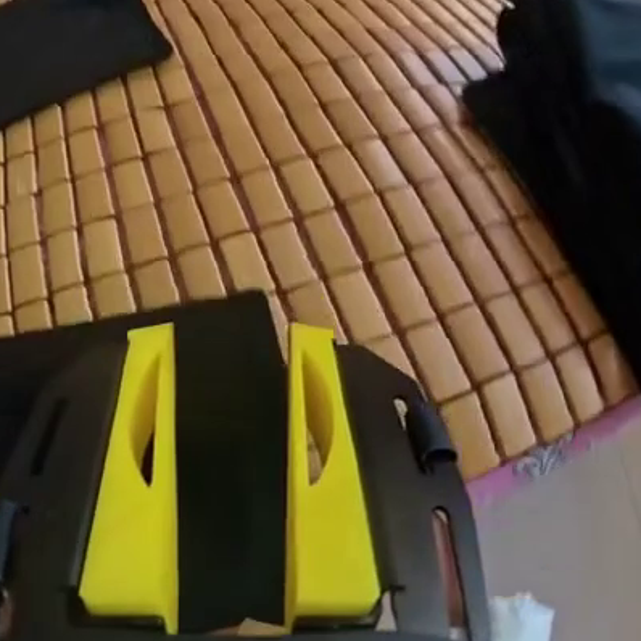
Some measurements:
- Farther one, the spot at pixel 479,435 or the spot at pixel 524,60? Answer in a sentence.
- The farther one is the spot at pixel 524,60.
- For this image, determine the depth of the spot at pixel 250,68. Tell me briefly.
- Roughly 11.5 inches.
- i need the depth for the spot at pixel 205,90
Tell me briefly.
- Looks like 11.1 inches.
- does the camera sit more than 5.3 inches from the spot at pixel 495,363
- Yep.
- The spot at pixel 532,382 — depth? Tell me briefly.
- 8.8 inches from the camera.
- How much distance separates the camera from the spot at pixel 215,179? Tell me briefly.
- Maybe 10.0 inches.
